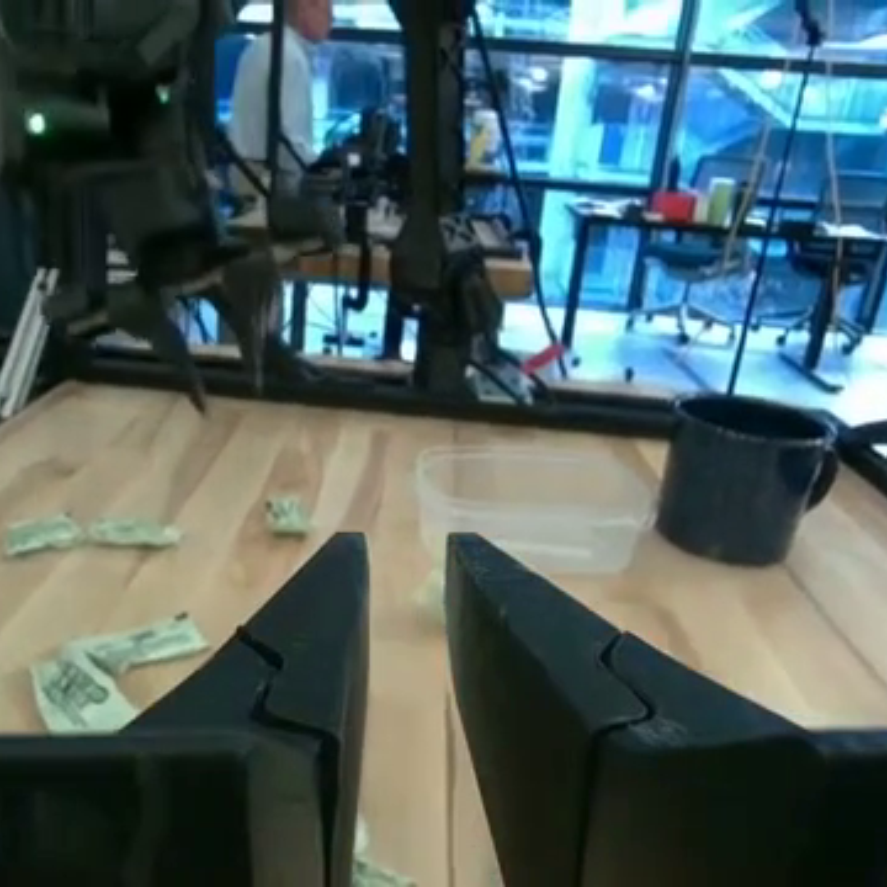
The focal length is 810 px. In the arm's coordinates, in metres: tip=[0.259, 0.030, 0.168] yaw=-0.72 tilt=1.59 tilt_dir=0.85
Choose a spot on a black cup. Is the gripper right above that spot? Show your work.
Black cup: at (755, 464)
Where the gripper would land: below the picture
Offset right in the picture ~ 0.241 m
Offset up in the picture ~ 0.360 m
Picture right, in the arm's axes = (cos(yaw), sin(yaw)) = (cos(-0.72), sin(-0.72)) = (0.752, -0.659)
Picture up, in the arm's axes = (-sin(yaw), cos(yaw)) = (0.659, 0.752)
Move = offset right * picture right + offset up * picture up = 0.241 * (0.752, -0.659) + 0.360 * (0.659, 0.752) = (0.418, 0.112) m
Target = tip + move = (0.259, 0.030) + (0.418, 0.112) = (0.677, 0.142) m
Distance to move = sqrt(0.418**2 + 0.112**2) = 0.433 m
Lined up (within 0.02 m)? 0.433 >= 0.02, so no
